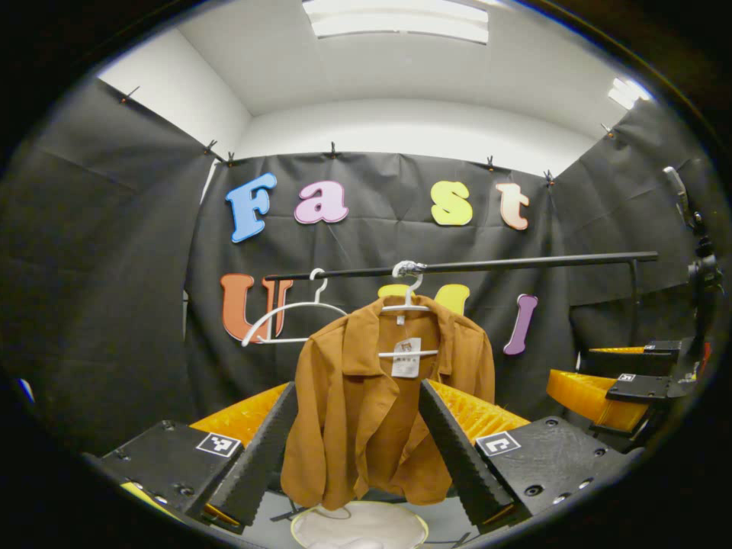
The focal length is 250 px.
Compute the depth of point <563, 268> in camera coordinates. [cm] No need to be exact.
76 cm
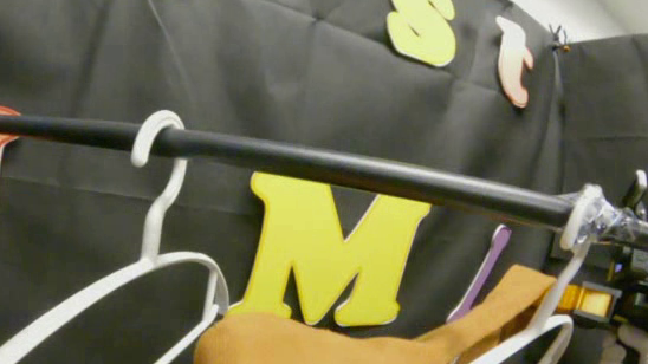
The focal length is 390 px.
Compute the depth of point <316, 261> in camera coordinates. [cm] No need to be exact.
55 cm
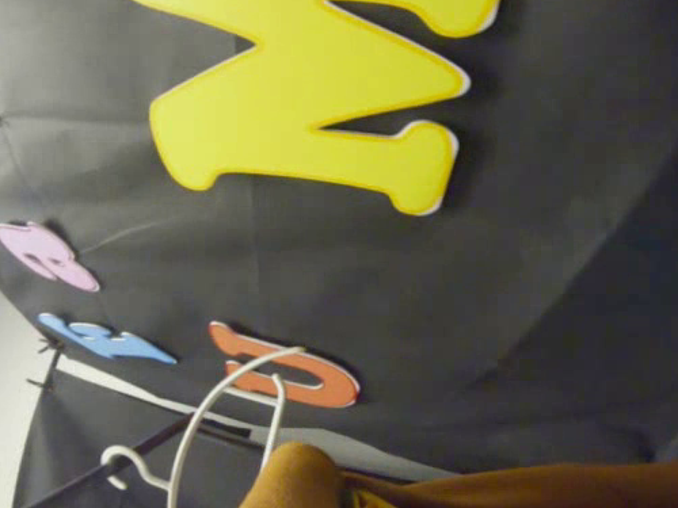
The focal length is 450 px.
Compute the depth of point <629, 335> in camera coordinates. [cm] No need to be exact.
46 cm
